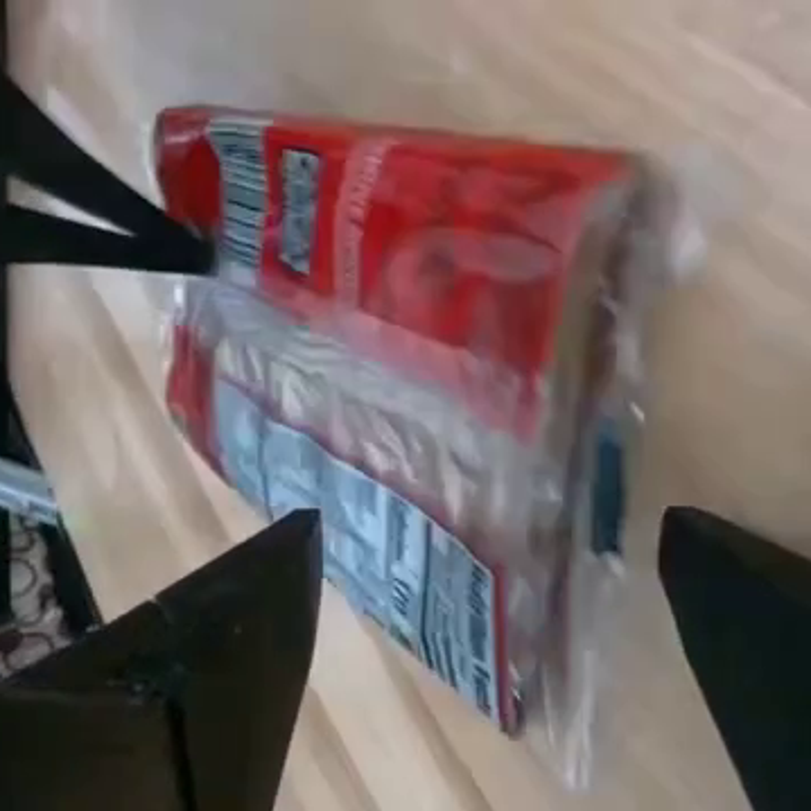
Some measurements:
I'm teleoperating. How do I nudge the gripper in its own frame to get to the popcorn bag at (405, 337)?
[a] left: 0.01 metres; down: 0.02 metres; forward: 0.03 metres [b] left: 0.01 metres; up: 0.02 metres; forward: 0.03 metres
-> b
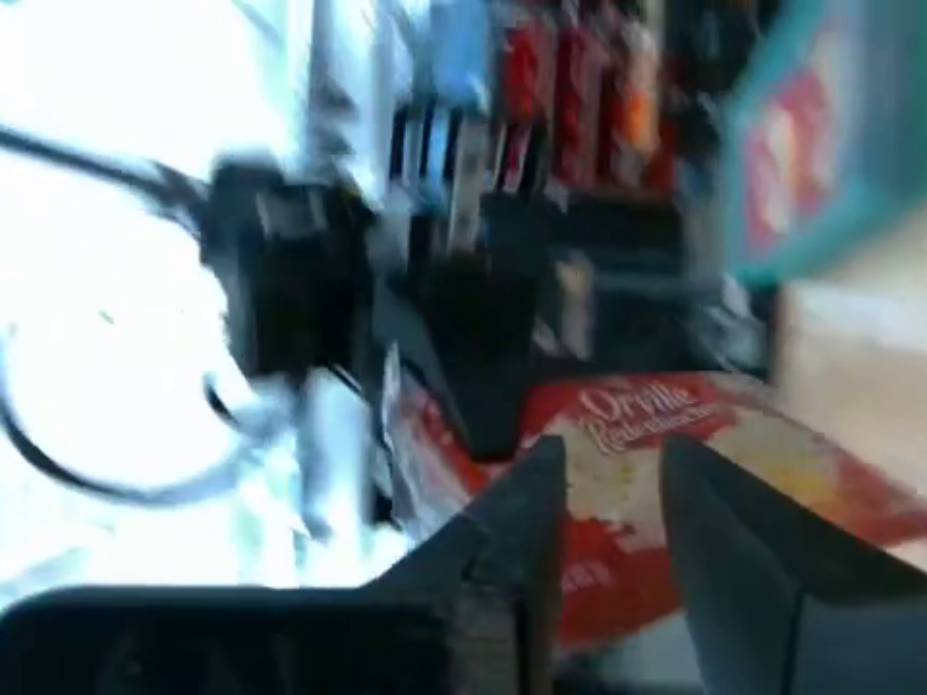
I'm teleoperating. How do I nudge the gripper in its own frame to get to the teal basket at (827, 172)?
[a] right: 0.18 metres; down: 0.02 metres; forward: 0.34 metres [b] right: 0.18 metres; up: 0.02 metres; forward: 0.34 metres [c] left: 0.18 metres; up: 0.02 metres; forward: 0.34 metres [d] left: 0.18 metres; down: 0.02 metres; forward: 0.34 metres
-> b
